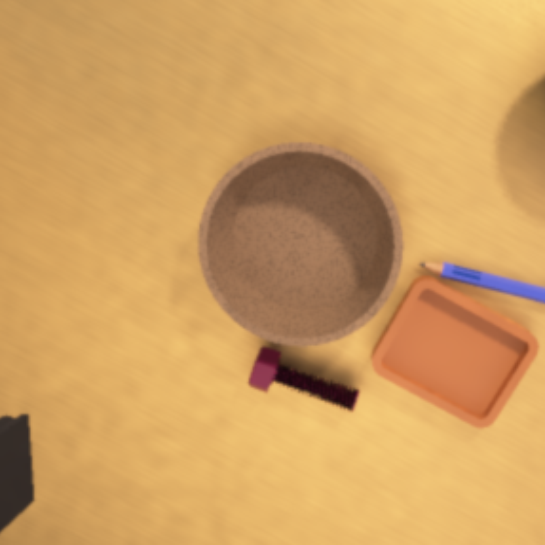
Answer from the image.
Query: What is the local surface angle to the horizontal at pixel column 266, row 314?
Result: 75°
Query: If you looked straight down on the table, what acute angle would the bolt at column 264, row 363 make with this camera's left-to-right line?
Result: 18°
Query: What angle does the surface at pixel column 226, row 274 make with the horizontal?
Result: 75°
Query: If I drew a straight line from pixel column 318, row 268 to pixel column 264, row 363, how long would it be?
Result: 7cm
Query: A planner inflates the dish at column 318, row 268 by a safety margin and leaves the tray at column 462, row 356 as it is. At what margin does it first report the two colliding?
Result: 2cm
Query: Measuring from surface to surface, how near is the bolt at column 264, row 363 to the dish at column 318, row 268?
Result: 2cm
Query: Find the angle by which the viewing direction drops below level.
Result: 77°
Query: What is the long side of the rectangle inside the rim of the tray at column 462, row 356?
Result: 8cm
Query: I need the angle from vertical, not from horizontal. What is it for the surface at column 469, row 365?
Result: 90°
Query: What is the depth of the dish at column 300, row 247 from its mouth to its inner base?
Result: 4cm
